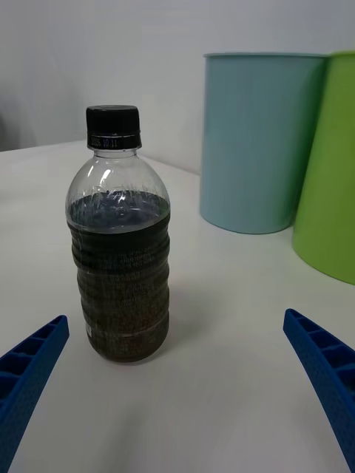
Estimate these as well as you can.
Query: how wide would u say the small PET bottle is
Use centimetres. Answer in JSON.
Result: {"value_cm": 6.2}
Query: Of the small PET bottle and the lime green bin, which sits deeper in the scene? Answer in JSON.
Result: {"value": "lime green bin"}
